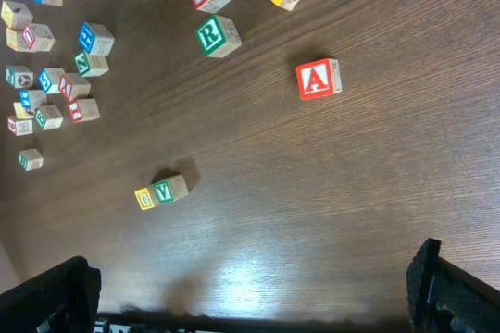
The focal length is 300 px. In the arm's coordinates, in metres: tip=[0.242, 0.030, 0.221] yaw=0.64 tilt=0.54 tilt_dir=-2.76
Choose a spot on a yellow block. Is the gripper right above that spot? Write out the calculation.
Yellow block: pixel (143, 194)
Where the gripper would land: (362, 141)
Offset right in the picture ≈ -0.278 m
Offset up in the picture ≈ -0.105 m
Picture right, in the arm's axes = (cos(yaw), sin(yaw)) = (cos(0.64), sin(0.64)) = (0.802, 0.597)
Picture up, in the arm's axes = (-sin(yaw), cos(yaw)) = (-0.597, 0.802)
Move = offset right × picture right + offset up × picture up = -0.278 × (0.802, 0.597) + (-0.105) × (-0.597, 0.802) = (-0.160, -0.250) m
Target = tip + move = (0.242, 0.030) + (-0.160, -0.250) = (0.082, -0.220) m
Length of the move = √((-0.160)² + (-0.250)²) = 0.297 m
Lined up (within 0.02 m)? 0.297 ≥ 0.02, so no
